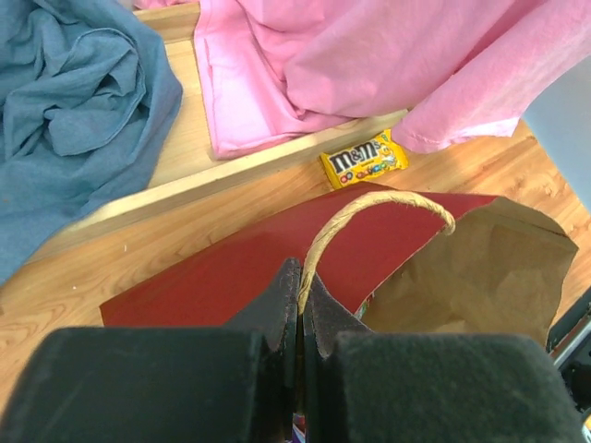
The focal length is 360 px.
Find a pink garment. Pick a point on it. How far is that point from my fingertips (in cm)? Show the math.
Where the fingertips would meet: pixel (299, 269), depth ≈ 14.9 cm
Pink garment: pixel (290, 68), depth ≈ 45.4 cm
Forward = object depth − fingertip depth = 45.4 − 14.9 = 30.5 cm
Right of the fingertips ≈ -1.3 cm
Down from the fingertips ≈ -21.6 cm
Distance = √(forward² + right² + down²) = √(30.5² + (-1.3)² + (-21.6)²) = 37.4 cm
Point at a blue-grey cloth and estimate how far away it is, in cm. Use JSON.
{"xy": [90, 91], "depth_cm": 36.1}
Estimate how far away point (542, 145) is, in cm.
68.4
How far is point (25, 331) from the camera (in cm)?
36.1
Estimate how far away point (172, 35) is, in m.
0.478
